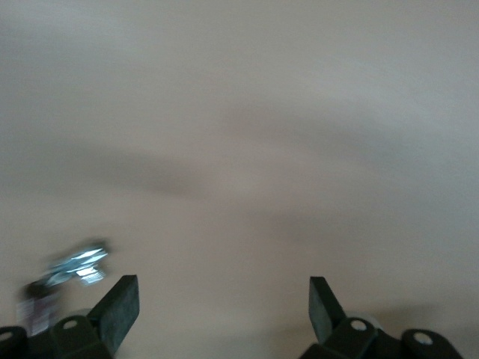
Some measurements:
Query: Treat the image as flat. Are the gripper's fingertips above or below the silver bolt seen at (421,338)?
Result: above
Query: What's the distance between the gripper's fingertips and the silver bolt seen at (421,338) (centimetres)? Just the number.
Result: 9.9
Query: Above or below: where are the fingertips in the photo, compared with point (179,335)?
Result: above
